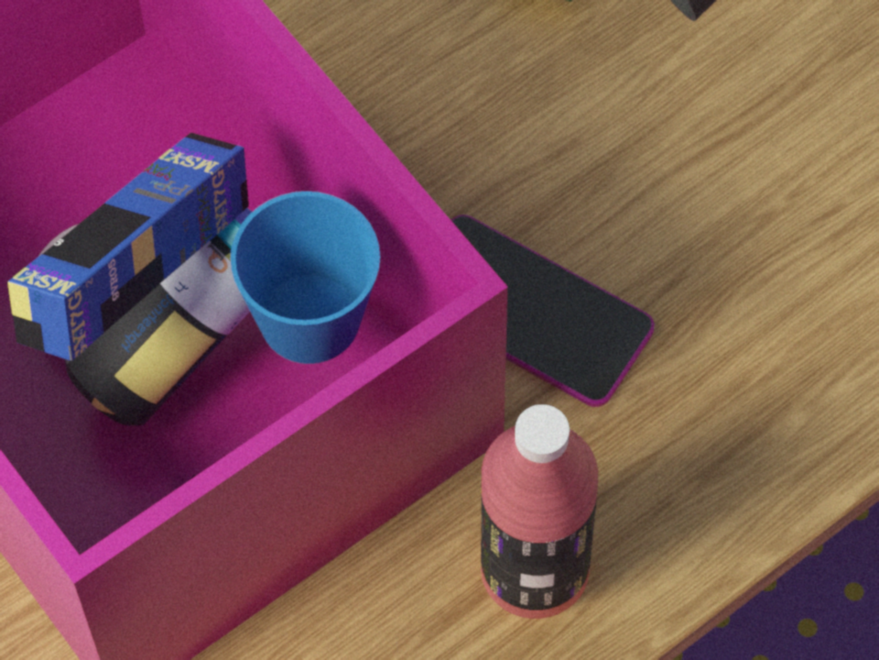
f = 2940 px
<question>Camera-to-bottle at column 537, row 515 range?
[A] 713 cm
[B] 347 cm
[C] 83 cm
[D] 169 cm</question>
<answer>D</answer>
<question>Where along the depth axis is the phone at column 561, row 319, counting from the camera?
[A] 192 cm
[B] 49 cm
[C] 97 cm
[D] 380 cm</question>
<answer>A</answer>
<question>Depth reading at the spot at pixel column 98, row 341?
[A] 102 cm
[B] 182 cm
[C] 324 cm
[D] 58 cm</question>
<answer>B</answer>
